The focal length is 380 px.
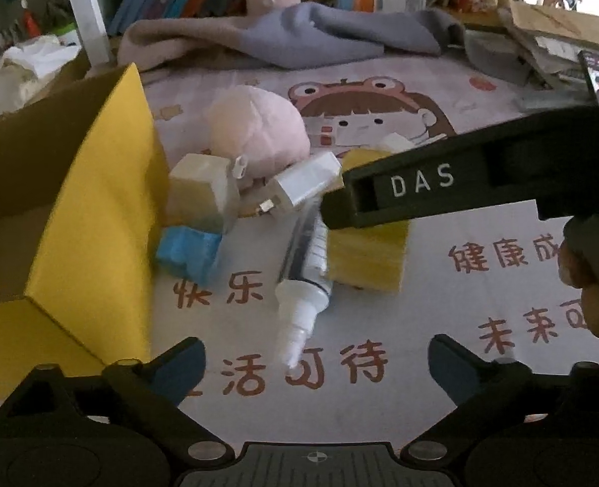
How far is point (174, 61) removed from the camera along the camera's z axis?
502 millimetres

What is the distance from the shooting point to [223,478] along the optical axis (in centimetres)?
5.2

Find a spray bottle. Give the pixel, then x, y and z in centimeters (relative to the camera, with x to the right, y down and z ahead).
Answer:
(305, 274), at (0.3, 1.8, 21.6)

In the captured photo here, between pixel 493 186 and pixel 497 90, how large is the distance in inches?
16.95

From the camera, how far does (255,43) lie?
17.04 inches

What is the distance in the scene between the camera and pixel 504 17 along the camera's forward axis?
1.550 feet

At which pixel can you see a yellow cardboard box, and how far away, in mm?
(81, 224), 164 mm

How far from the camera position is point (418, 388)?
20.0 cm

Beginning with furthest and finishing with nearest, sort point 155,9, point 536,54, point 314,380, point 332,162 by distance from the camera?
point 155,9 > point 536,54 > point 332,162 > point 314,380

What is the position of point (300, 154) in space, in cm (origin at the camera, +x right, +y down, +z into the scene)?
(0.0, -7.3, 30.4)

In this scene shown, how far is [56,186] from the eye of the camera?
0.315m

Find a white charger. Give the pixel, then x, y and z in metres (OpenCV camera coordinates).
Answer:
(302,179), at (0.002, -0.044, 0.256)

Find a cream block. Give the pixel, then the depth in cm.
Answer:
(201, 188), 25.2 cm

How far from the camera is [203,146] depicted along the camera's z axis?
14.41 inches

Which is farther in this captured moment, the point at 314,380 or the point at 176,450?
the point at 314,380

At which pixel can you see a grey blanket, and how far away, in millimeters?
(297, 33), 436 millimeters

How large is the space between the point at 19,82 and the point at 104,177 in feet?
1.218

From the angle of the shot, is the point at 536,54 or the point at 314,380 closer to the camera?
the point at 314,380

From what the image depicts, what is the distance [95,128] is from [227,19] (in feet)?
1.176

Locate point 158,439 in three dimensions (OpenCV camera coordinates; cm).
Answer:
(-2.8, 3.8, 6.3)

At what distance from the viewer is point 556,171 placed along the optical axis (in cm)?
8.1

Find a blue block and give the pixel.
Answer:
(189,249)

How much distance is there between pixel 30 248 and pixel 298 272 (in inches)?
10.58
